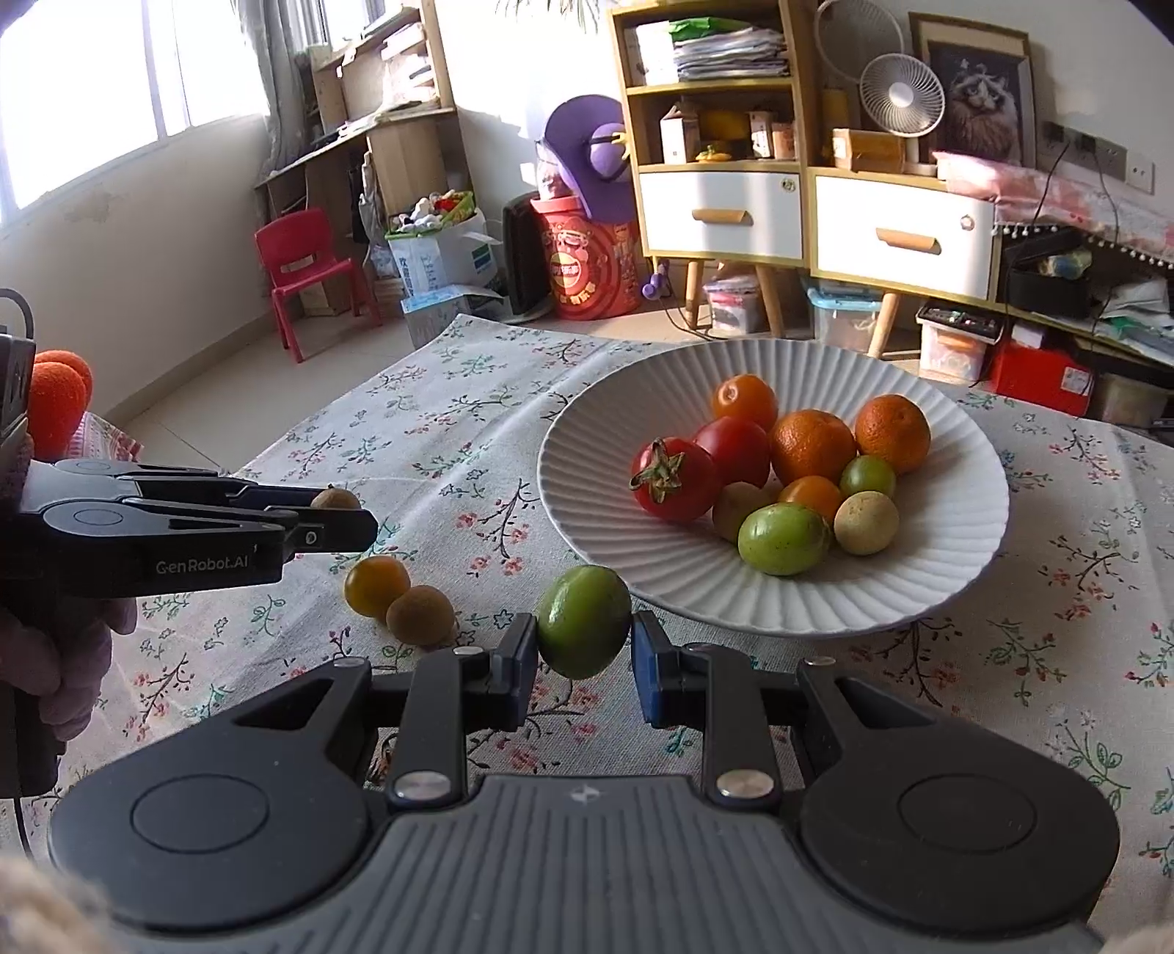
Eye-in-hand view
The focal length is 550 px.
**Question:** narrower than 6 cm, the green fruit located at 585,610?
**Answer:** Yes.

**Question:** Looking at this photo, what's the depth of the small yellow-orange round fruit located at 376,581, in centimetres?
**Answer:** 22.9 cm.

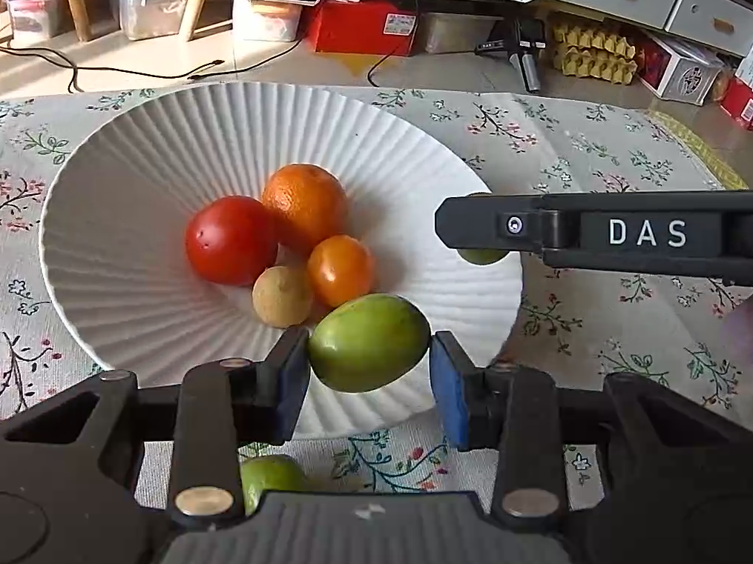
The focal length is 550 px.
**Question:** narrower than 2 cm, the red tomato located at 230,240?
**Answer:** No.

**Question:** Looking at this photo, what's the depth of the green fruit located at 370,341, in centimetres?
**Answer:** 13.7 cm.

